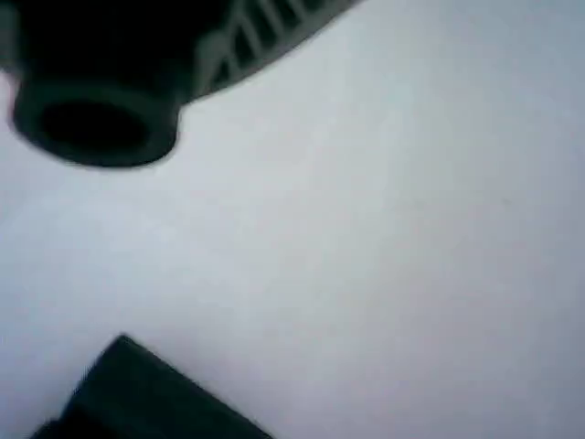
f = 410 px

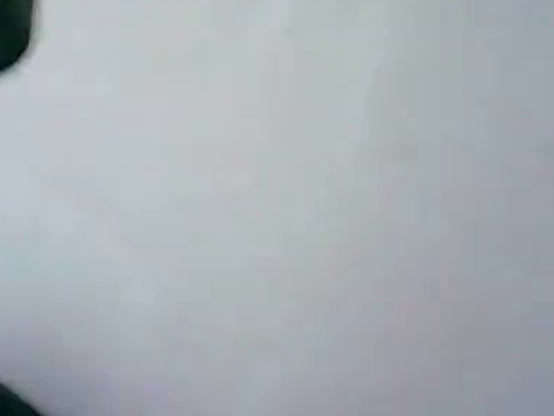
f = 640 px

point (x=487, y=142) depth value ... 0.208 m.
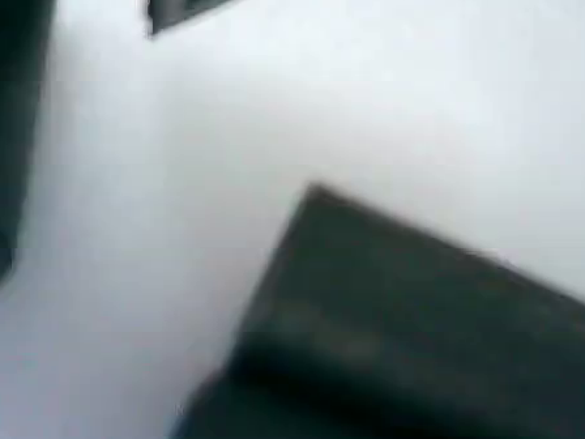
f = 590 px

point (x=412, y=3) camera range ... 0.118 m.
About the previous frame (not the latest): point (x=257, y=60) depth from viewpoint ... 0.195 m.
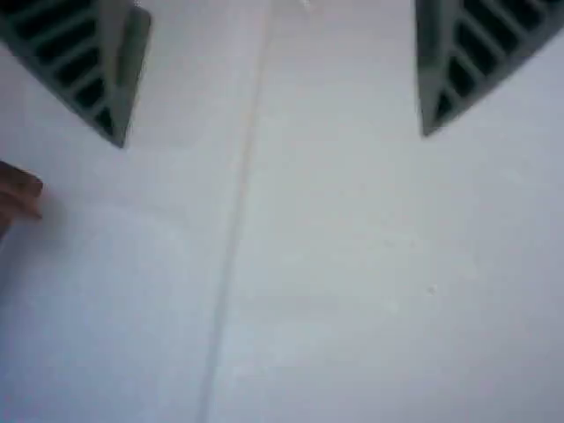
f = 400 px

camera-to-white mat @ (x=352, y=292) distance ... 0.226 m.
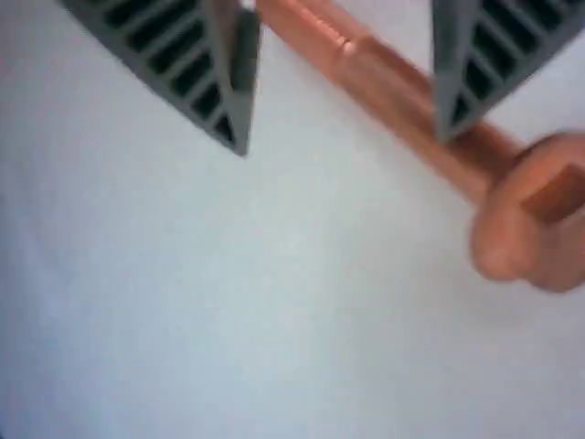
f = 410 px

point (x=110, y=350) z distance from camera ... 0.136 m.
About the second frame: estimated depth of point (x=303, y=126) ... 0.203 m.
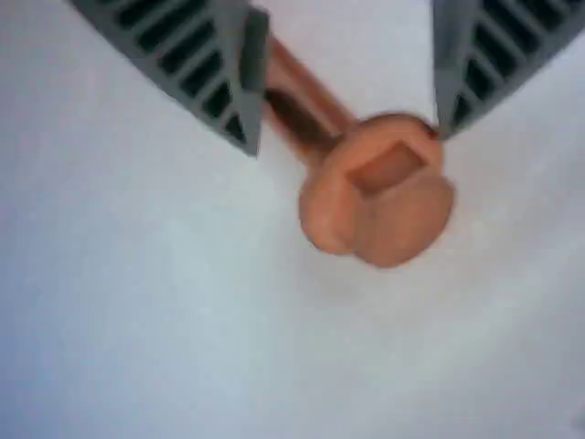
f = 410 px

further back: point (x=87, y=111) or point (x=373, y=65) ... Point (x=373, y=65).
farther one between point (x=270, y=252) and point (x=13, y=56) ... Point (x=270, y=252).
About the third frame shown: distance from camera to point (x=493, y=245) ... 0.142 m.
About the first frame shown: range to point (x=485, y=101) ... 0.190 m.
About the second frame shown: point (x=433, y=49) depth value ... 0.197 m.
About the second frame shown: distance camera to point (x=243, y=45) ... 0.193 m.
